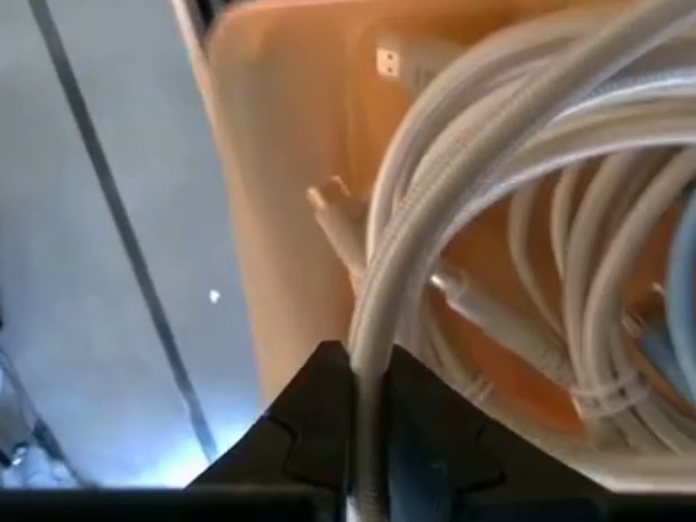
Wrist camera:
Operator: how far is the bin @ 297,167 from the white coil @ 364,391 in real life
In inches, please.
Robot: Around 4.4 in
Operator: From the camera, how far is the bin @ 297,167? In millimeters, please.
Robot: Around 188 mm
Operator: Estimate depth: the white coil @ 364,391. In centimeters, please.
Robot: Around 9.1 cm
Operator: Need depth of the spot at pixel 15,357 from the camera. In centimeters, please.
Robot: Around 248.5 cm
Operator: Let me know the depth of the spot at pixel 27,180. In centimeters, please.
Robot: Around 194.1 cm
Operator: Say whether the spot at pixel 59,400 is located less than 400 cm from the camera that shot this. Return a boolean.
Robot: True
